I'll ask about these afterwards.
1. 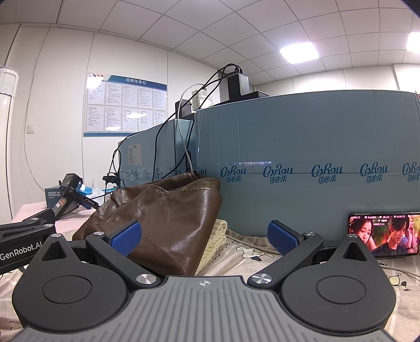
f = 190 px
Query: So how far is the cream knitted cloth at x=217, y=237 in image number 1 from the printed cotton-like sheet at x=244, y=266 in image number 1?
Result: About 66 mm
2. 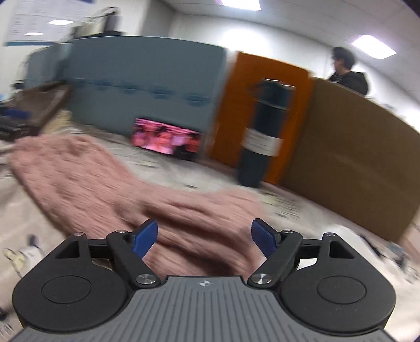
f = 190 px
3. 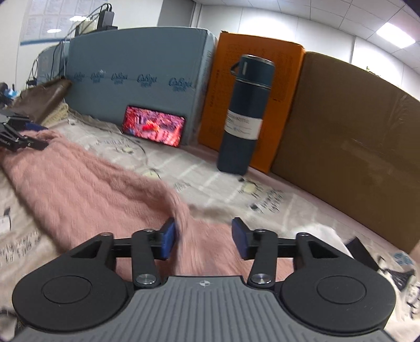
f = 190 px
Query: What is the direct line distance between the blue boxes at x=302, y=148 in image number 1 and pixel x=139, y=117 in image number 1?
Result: About 2343 mm
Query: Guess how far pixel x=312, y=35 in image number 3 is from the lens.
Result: About 2532 mm
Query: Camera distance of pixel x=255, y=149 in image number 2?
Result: About 376 mm
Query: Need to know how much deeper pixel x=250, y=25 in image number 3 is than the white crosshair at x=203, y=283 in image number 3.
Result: About 2933 mm
